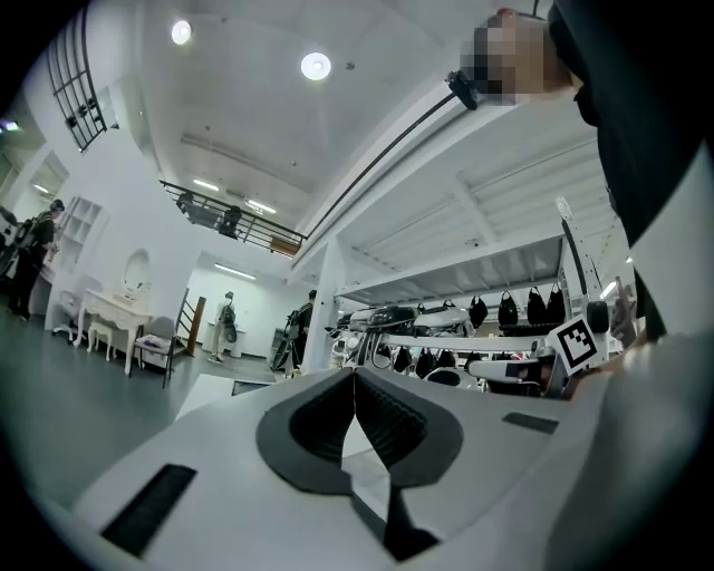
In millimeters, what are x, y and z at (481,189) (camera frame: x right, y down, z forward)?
(1268, -965, 1302)

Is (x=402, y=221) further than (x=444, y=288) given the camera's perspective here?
Yes

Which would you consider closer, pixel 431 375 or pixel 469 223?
pixel 431 375

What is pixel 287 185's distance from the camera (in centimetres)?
550.2

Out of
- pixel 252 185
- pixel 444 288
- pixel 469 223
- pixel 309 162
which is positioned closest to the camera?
pixel 444 288

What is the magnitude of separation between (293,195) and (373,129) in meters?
4.208

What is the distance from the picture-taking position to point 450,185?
1.187 meters

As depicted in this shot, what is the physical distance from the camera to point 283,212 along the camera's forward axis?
22.815 ft

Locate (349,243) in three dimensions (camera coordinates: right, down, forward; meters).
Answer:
(-0.056, -0.579, 2.266)

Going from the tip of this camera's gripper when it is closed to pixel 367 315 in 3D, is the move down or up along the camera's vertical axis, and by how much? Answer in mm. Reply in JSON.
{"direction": "down", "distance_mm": 185}

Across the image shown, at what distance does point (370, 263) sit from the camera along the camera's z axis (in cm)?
310.3

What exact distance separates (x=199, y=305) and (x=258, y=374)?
198.3cm

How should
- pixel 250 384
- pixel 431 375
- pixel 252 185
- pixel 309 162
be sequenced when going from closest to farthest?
pixel 250 384 → pixel 431 375 → pixel 309 162 → pixel 252 185

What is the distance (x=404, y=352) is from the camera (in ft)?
5.190

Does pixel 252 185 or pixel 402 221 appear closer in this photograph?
pixel 402 221

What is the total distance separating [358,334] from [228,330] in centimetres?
405.2

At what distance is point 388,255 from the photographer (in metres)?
2.945

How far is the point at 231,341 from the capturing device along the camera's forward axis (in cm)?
362.1

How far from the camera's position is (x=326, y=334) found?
178.8cm

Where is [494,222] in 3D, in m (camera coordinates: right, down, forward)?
(1.701, -0.766, 1.614)

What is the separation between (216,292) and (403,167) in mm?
5217

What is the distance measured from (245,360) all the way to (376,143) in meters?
6.091

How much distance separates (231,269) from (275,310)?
1782mm

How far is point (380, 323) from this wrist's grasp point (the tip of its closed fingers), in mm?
1018

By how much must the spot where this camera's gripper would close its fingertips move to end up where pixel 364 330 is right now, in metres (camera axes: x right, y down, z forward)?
(0.073, 0.298, 1.176)

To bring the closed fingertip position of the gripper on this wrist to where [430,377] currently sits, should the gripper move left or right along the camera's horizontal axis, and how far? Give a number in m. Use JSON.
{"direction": "right", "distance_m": 0.424}

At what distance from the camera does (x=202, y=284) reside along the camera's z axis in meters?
3.748
